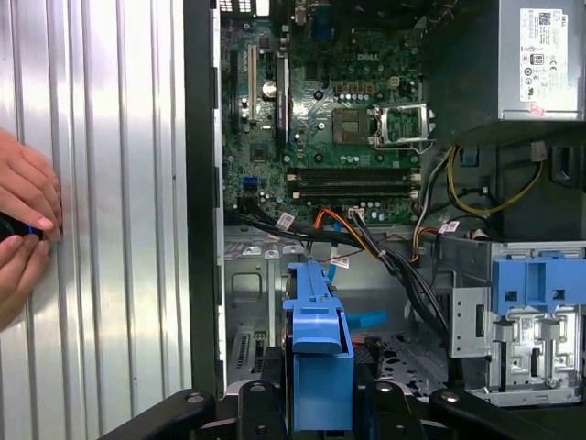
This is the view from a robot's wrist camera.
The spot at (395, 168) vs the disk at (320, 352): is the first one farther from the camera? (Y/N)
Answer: Y.
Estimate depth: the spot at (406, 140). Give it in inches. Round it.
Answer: The spot at (406, 140) sits about 17 in away.
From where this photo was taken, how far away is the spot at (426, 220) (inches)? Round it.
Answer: 18 in, roughly.
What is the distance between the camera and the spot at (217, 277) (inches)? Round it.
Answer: It's about 11 in away.
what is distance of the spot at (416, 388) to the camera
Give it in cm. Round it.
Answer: Around 34 cm.
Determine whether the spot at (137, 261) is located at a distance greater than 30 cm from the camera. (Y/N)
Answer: Y.
